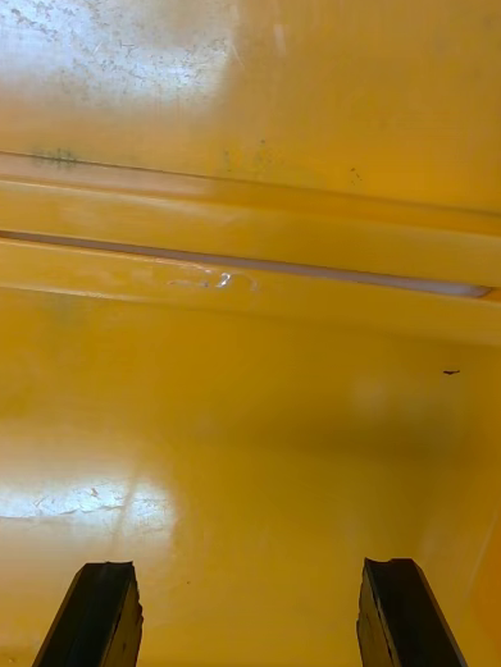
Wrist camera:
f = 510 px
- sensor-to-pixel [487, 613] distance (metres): 0.261
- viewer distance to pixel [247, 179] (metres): 0.204
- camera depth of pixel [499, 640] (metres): 0.249
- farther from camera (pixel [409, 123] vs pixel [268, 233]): pixel [409, 123]
